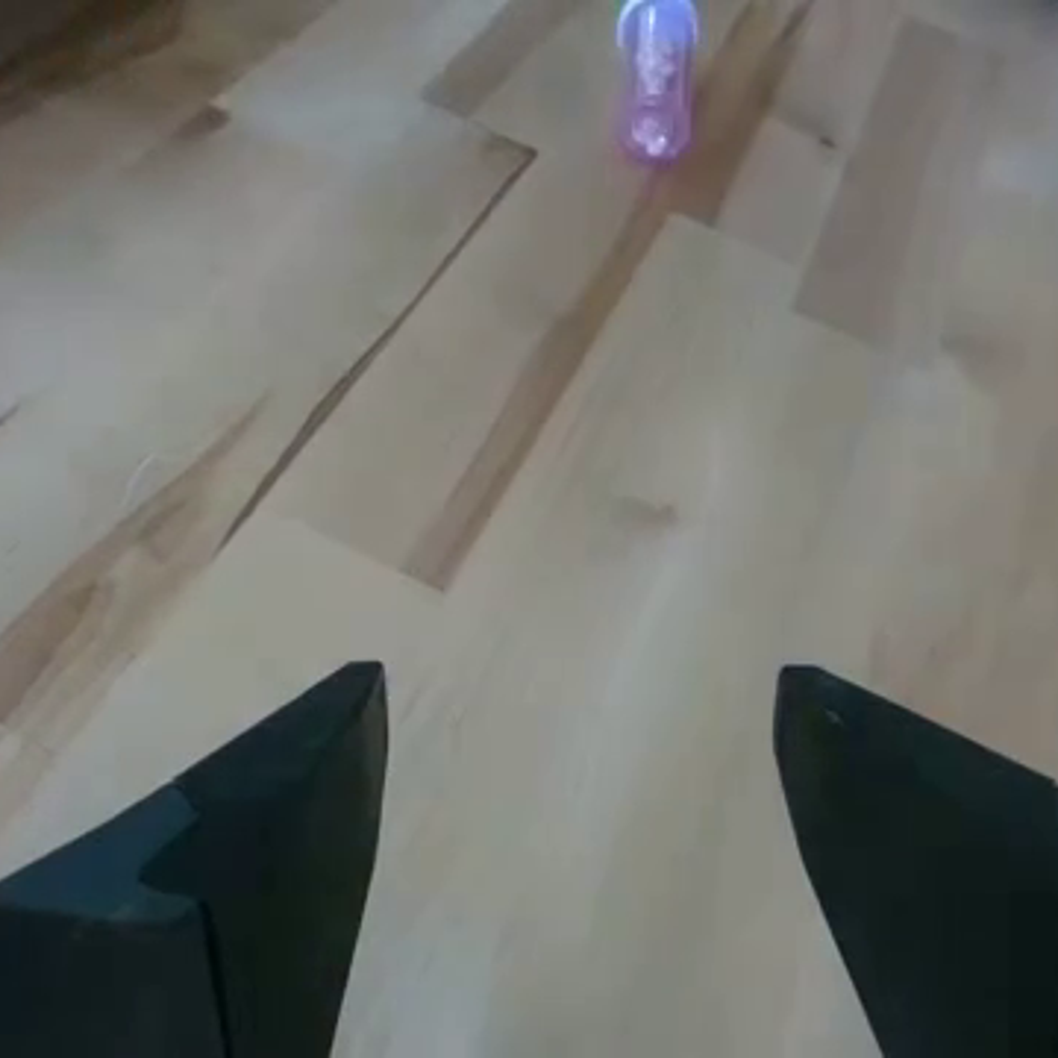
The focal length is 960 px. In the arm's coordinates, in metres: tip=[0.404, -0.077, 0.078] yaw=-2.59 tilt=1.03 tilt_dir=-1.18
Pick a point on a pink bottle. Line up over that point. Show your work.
Pink bottle: at (653, 72)
Where the gripper would land: (453, 893)
Error right in the image ≈ 0.052 m
Error up in the image ≈ 0.256 m
Image right, in the arm's axes = (cos(yaw), sin(yaw)) = (cos(-2.59), sin(-2.59)) = (-0.852, -0.524)
Image up, in the arm's axes = (-sin(yaw), cos(yaw)) = (0.524, -0.852)
Move = error right * image right + error up * image up = 0.052 * (-0.852, -0.524) + 0.256 * (0.524, -0.852) = (0.090, -0.245) m
New position = tip + move = (0.404, -0.077) + (0.090, -0.245) = (0.494, -0.322) m
Distance to move = sqrt(0.090^2 + (-0.245)^2) = 0.261 m
Lined up to begin with (within 0.02 m)? 0.261 >= 0.02, so no
